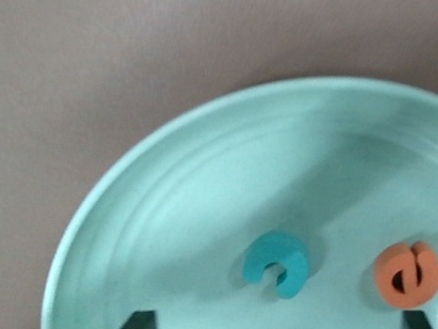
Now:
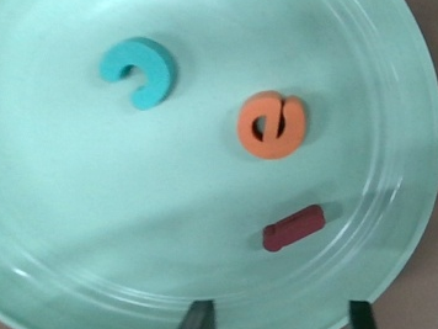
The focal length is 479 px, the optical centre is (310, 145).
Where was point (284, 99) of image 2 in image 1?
[414, 248]
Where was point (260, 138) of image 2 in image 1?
[402, 291]
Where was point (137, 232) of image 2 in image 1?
out of view
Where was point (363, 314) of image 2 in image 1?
on the gripper
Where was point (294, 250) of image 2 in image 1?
out of view
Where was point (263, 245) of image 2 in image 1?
out of view
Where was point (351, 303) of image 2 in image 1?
on the gripper
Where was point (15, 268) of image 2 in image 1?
out of view
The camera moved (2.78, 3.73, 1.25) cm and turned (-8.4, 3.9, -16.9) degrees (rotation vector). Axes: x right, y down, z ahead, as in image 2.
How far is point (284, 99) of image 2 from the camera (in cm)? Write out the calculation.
Match in image 1: (414, 248)
Lens distortion: small
With the camera's turn undone = (414, 248) rotated by (8.4, -3.9, 16.9) degrees = (356, 197)
Parallax in y = 197 - 99 = 98 px
Pixels from centre = 197 - 145 = 52 px
Depth = (focal length · move down - pixels from centre · move ahead) / parallax = (479 · 3.73 - 52 · 1.25) / 98 = (1786.67 - 65) / 98 = 1721.67 / 98 = 17.6 cm
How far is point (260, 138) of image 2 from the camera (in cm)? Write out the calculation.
Match in image 1: (402, 291)
Lens distortion: small
With the camera's turn undone = (402, 291) rotated by (8.4, -3.9, 16.9) degrees = (332, 232)
Parallax in y = 232 - 138 = 94 px
Pixels from centre = 232 - 145 = 87 px
Depth = (focal length · move down - pixels from centre · move ahead) / parallax = (479 · 3.73 - 87 · 1.25) / 94 = (1786.67 - 108.75) / 94 = 1677.92 / 94 = 17.9 cm
